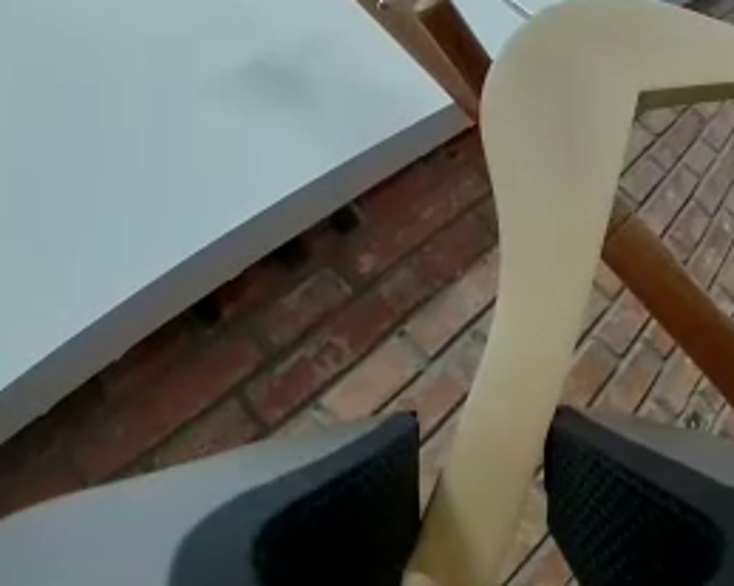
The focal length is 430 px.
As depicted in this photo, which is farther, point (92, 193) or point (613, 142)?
point (92, 193)

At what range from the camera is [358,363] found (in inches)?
18.70

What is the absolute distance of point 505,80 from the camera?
9.7 centimetres

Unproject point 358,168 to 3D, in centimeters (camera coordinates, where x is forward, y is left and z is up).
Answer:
(41.6, 1.1, 12.2)

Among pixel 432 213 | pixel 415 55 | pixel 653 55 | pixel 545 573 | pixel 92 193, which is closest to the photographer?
pixel 653 55

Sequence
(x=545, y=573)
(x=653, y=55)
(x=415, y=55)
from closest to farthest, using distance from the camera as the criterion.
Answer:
(x=653, y=55) → (x=415, y=55) → (x=545, y=573)

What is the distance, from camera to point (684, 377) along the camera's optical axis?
0.49m

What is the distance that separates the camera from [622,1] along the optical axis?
0.09m

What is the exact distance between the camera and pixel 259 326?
479 millimetres

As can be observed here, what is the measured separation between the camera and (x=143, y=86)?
0.38 meters

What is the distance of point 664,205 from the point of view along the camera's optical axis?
1.876 ft

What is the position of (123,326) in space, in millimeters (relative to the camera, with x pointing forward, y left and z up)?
(366, 209, -34)

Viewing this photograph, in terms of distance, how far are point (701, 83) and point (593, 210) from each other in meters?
0.06

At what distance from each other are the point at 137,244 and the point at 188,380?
6.70 inches

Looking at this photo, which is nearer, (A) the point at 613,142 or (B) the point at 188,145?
(A) the point at 613,142

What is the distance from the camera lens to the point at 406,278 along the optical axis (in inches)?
19.96

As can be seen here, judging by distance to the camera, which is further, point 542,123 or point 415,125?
point 415,125

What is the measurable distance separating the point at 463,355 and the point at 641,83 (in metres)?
0.42

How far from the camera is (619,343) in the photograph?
497 millimetres

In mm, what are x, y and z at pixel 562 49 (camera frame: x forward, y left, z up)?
(93, -50, 65)

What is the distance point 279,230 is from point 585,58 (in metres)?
0.36

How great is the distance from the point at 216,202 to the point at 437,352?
0.916 feet

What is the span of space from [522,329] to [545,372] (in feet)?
0.04
